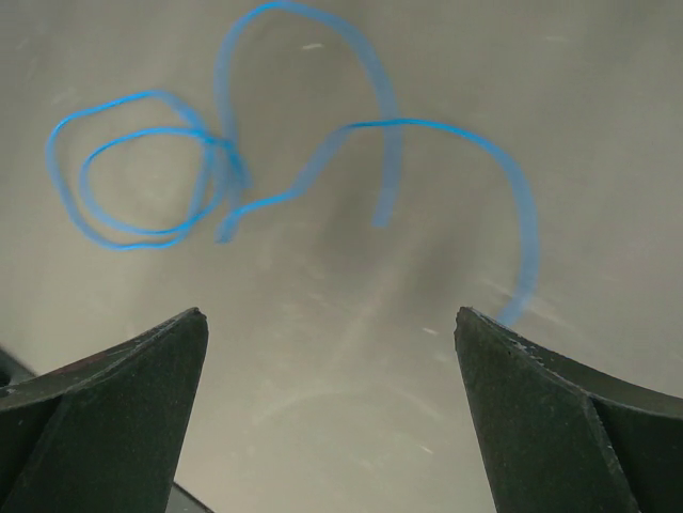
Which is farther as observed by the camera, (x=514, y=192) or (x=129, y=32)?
(x=129, y=32)

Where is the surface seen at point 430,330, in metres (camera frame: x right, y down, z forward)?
(0.050, 0.039, 0.233)

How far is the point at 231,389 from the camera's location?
263 millimetres

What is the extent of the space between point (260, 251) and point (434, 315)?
0.106 metres

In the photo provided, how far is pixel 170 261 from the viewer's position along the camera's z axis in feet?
0.846

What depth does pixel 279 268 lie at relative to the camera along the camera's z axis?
245 millimetres

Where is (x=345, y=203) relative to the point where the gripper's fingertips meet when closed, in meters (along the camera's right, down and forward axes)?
(0.006, -0.051, 0.082)

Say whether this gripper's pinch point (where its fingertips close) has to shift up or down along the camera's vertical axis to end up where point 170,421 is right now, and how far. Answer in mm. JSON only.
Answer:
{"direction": "down", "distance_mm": 25}

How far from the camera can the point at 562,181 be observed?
20.8 cm

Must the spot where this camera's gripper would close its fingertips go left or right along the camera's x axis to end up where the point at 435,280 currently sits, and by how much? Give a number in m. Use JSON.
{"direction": "right", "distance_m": 0.055}

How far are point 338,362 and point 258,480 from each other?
0.327 feet

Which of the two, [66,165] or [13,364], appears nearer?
[66,165]

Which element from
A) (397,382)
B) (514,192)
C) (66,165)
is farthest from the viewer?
(66,165)

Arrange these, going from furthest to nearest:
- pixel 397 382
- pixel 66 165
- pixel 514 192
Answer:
pixel 66 165 → pixel 397 382 → pixel 514 192

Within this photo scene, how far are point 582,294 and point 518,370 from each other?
14.2cm

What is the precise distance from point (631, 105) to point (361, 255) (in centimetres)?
15.1

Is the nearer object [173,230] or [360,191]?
[360,191]

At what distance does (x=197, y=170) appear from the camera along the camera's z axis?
0.805 ft

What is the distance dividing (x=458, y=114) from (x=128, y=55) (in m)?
0.193

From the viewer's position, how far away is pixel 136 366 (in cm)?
9.5

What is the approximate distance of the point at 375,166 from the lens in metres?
0.225

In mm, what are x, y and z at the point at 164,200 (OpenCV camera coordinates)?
(-107, -36, 253)

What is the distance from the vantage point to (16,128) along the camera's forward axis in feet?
0.872

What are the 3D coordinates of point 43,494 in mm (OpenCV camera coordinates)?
(-48, 38, 67)

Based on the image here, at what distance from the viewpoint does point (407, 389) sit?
240 millimetres

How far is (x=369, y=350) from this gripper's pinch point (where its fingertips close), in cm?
9.9

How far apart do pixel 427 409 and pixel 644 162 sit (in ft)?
0.555
